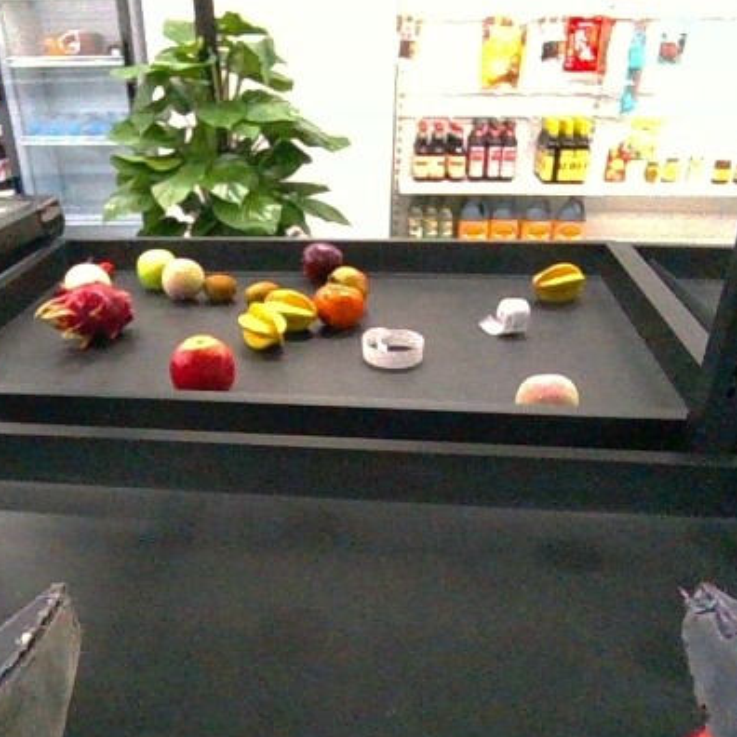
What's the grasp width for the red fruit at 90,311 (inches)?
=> 3.5 in.
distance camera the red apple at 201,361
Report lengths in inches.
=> 41.3 in.
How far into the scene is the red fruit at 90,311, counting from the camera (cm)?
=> 121.1 cm.
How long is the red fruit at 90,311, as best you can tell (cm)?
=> 14.2 cm.
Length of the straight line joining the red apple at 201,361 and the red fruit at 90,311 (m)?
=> 0.279 m.
